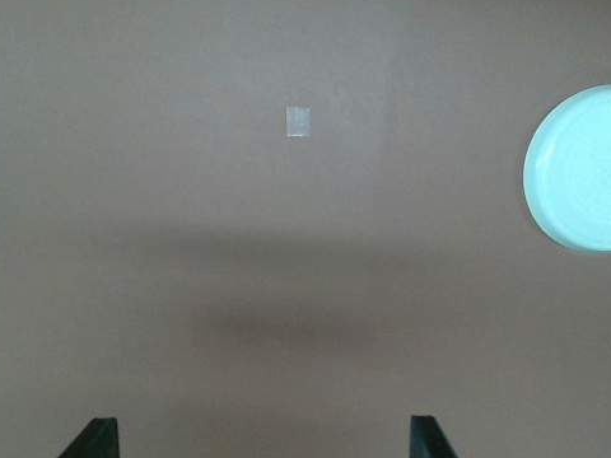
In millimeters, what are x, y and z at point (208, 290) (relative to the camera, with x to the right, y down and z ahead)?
(-109, 69, 549)

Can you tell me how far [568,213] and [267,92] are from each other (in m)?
0.344

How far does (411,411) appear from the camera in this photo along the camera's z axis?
1.880 feet

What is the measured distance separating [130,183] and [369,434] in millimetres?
397

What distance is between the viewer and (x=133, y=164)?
0.529 metres

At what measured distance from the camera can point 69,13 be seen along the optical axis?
50.6cm

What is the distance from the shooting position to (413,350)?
56.3 cm

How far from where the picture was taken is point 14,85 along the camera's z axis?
515 millimetres

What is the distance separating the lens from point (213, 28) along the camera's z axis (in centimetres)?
51.0

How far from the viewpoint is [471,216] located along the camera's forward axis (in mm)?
543

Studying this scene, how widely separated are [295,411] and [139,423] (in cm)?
18.6

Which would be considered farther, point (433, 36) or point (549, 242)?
point (549, 242)

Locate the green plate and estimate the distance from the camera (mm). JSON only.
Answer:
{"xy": [607, 167], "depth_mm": 522}

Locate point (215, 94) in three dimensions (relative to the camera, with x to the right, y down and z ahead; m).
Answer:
(-0.095, -0.141, 0.520)

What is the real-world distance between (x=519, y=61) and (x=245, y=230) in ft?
1.116

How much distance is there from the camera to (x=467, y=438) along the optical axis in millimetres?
579

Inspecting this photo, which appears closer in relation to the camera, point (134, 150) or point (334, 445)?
point (134, 150)
